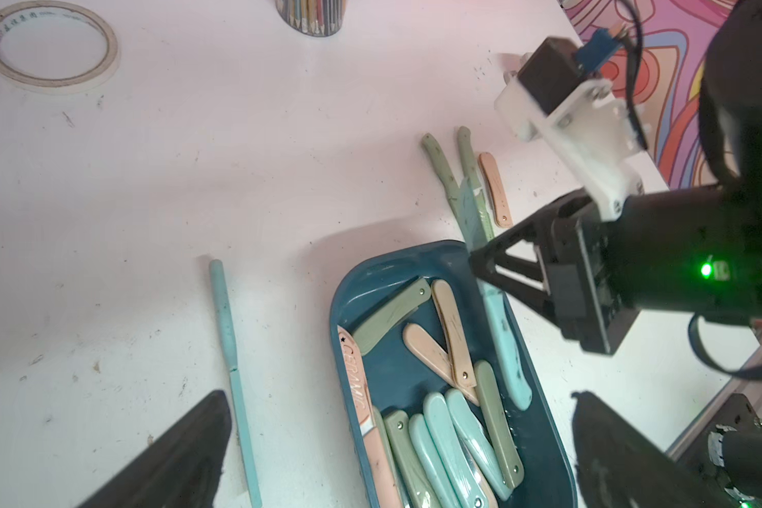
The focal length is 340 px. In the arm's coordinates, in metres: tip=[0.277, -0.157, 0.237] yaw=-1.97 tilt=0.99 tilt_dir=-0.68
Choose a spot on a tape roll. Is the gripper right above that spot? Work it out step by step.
Tape roll: at (48, 43)
Going straight down, the gripper lands at: (293, 403)
Gap right in the picture ≈ -0.247 m
Gap up in the picture ≈ 0.268 m
Picture right, in the arm's axes = (cos(yaw), sin(yaw)) = (cos(-1.97), sin(-1.97)) = (-0.389, -0.921)
Picture up, in the arm's axes = (-sin(yaw), cos(yaw)) = (0.921, -0.389)
Move = gap right · picture right + gap up · picture up = -0.247 · (-0.389, -0.921) + 0.268 · (0.921, -0.389) = (0.343, 0.123) m
Target = tip + move = (0.277, -0.157) + (0.343, 0.123) = (0.620, -0.034) m
Distance to move = √(0.343² + 0.123²) = 0.364 m
Lined up (within 0.02 m)? 0.364 ≥ 0.02, so no
